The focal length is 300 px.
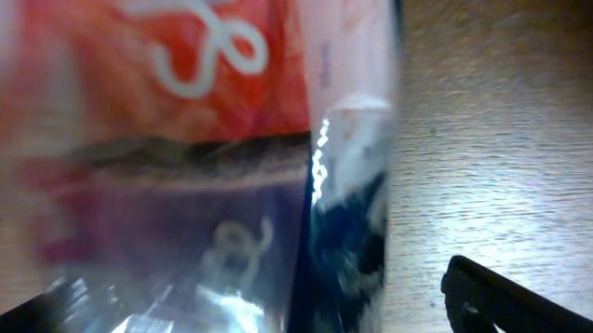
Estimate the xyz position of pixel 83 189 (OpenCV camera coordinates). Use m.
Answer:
(-0.075, 0.008, 0.105)

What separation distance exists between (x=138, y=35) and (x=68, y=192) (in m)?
0.061

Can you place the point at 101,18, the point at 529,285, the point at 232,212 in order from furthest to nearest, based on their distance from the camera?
the point at 529,285
the point at 232,212
the point at 101,18

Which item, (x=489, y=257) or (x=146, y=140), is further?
(x=489, y=257)

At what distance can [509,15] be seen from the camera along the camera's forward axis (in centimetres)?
9.0

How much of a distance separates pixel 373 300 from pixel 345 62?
0.101m

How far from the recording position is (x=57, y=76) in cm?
9.2

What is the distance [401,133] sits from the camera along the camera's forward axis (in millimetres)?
104

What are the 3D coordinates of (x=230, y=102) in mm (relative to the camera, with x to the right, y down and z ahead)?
(-21, -20, 97)

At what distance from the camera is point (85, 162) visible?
0.334 ft

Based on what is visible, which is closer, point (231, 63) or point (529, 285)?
point (231, 63)

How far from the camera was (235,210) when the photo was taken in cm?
11.1

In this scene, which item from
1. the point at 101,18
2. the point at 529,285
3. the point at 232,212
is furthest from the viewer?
the point at 529,285

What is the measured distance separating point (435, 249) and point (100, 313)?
117 millimetres

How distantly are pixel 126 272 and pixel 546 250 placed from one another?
161 mm

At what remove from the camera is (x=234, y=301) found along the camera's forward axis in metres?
0.126

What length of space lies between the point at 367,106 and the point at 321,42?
0.025 m

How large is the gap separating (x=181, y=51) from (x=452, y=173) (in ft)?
0.332

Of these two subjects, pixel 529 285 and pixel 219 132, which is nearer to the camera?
pixel 219 132

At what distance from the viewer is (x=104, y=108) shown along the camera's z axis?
96mm

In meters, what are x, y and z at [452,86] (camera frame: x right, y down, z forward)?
(0.051, -0.026, 0.098)

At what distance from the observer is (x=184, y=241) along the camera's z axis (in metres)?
0.114

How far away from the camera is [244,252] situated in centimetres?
11.8
